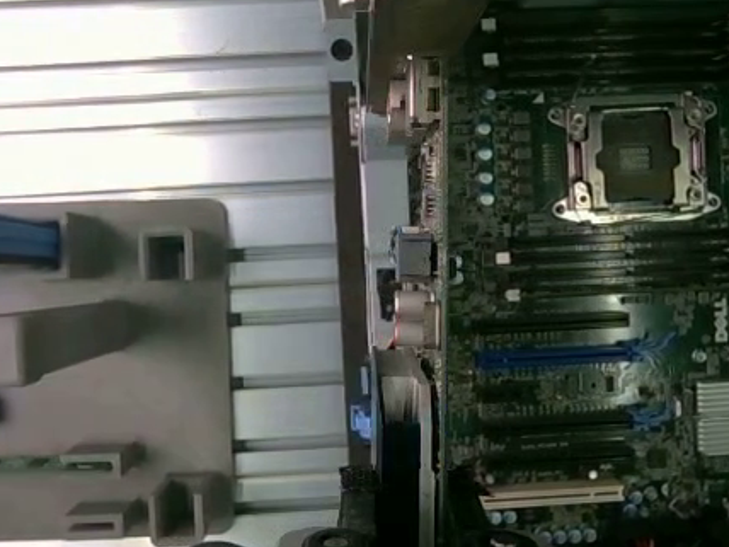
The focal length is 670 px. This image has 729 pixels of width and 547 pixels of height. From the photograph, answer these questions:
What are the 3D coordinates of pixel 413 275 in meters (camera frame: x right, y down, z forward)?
(0.011, 0.000, 0.150)

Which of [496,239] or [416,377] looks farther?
[496,239]

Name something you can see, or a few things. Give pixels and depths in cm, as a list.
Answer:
- square silver processor socket (636, 157): 39.7 cm
- grey plastic parts holder (91, 379): 41.5 cm
- green motherboard (654, 295): 39.9 cm
- flat rectangular gpu card (406, 517): 13.5 cm

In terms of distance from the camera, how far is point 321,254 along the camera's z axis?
420 mm

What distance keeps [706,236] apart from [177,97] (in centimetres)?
33.3

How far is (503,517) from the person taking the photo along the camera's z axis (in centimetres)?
39.4

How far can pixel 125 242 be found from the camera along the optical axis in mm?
415

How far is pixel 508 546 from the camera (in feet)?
0.346

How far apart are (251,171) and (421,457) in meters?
0.312

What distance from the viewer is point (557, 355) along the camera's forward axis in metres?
0.399

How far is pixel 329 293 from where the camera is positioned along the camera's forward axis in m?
0.421

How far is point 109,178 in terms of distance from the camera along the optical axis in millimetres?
420

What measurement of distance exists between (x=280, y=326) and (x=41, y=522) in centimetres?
19.0

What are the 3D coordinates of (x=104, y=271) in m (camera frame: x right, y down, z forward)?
(-0.160, -0.001, 0.415)

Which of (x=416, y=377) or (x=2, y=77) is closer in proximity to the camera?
(x=416, y=377)

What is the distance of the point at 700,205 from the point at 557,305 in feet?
0.345

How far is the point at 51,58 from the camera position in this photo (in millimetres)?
420

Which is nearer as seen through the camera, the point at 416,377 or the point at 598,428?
the point at 416,377
